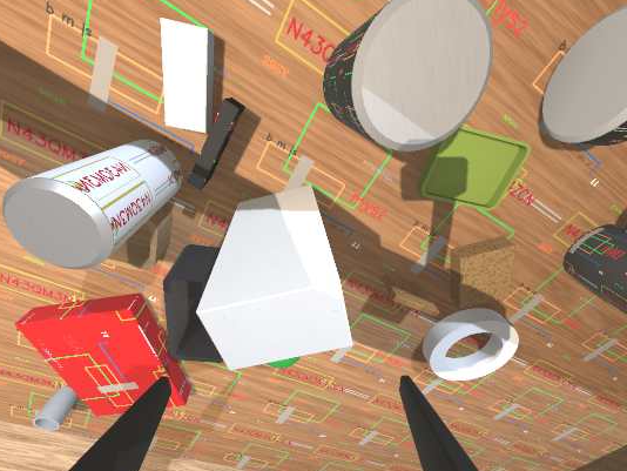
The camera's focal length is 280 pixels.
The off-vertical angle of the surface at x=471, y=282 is 90°.
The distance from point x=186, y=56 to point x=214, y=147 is 62 millimetres.
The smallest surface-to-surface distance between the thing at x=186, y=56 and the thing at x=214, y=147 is 4 millimetres.
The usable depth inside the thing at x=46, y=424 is 43 millimetres.
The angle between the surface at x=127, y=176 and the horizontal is 90°.
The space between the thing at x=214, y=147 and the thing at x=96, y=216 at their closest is 14 millimetres.
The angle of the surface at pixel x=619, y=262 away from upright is 2°.
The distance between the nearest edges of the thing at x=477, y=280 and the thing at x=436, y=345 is 28 millimetres.
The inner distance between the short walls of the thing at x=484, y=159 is 78 millimetres.
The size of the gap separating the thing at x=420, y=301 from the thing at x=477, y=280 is 31 millimetres.
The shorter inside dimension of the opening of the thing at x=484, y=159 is 59 millimetres.
